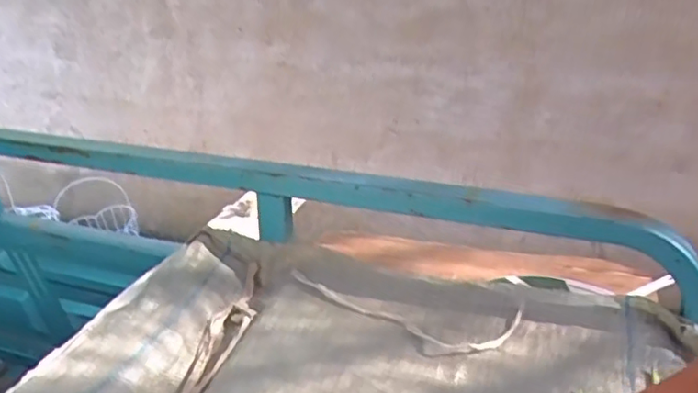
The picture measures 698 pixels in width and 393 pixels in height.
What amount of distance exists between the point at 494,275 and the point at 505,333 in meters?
0.13

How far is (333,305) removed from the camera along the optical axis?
0.71 metres

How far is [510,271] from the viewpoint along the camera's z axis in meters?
0.77

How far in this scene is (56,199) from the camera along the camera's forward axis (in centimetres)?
252.1

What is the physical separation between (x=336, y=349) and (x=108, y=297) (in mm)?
511

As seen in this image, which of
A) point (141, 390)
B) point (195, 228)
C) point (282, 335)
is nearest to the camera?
point (141, 390)

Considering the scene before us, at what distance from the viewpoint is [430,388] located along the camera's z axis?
57.5 centimetres

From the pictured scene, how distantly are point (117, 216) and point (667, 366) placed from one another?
7.430 ft

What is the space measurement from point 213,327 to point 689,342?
20.31 inches

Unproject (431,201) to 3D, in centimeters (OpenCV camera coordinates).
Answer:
(9.3, 0.6, 67.7)

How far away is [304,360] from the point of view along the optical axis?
62.5 cm

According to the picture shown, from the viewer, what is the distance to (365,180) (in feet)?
2.32

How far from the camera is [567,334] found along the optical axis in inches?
25.31

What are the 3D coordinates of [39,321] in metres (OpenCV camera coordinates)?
(-0.550, 0.222, 1.066)

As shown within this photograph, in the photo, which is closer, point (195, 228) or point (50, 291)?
point (50, 291)

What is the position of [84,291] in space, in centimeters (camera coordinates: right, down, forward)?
(-43.9, 15.7, 99.5)

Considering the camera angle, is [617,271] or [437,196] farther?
[617,271]

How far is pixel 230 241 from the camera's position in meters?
0.80

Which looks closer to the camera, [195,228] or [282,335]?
[282,335]

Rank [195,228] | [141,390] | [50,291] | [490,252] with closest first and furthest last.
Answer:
[141,390]
[490,252]
[50,291]
[195,228]

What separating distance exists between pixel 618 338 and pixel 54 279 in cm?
86.2

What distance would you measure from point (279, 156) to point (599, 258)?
5.172ft

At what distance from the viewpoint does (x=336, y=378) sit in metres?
0.59
